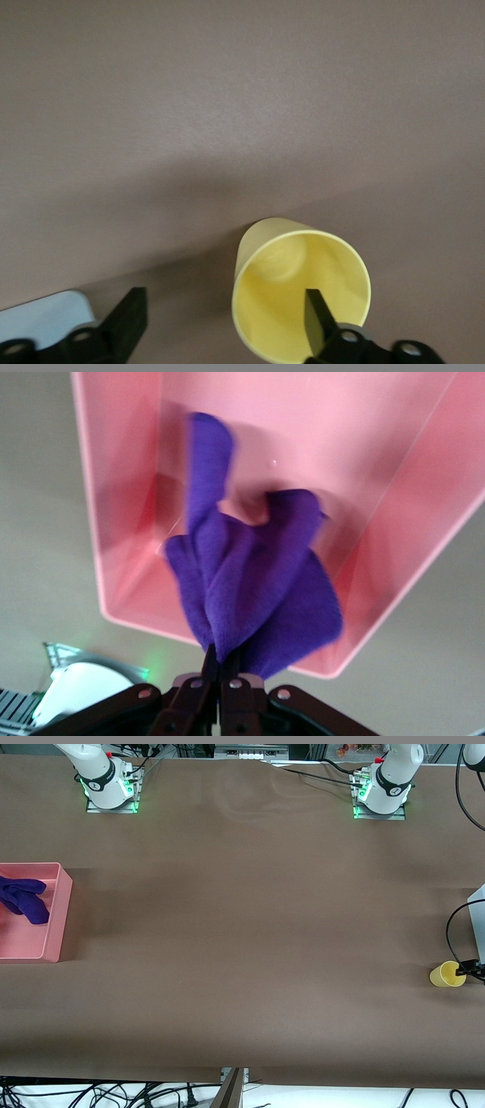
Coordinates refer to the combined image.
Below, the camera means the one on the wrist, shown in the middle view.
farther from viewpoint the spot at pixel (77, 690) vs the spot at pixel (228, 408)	The spot at pixel (77, 690).
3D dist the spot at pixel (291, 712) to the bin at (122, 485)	21.3 centimeters.
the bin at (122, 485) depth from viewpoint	24.0 centimeters.
